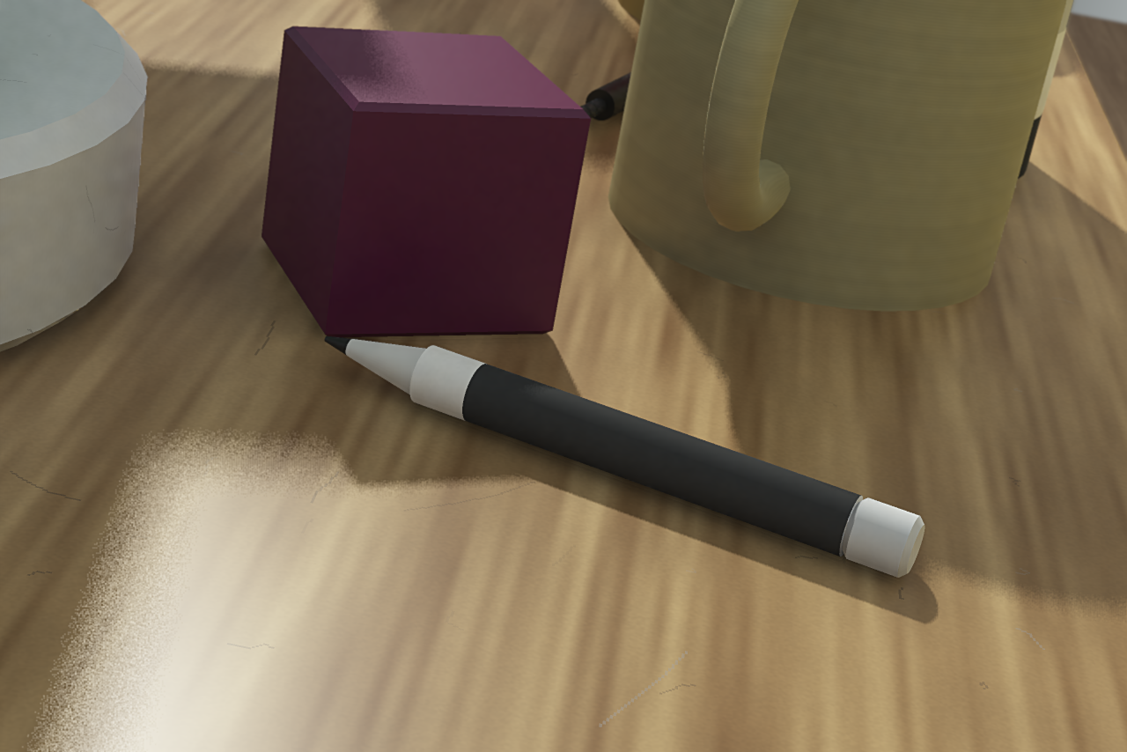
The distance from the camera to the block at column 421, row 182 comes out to 32.5 centimetres.
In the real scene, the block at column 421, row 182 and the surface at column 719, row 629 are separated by 9.6 centimetres, point to point.
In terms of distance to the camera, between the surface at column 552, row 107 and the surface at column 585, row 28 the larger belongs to the surface at column 585, row 28.
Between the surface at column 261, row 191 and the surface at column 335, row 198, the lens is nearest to the surface at column 335, row 198.
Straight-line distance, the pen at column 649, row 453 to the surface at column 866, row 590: 3.8 centimetres.
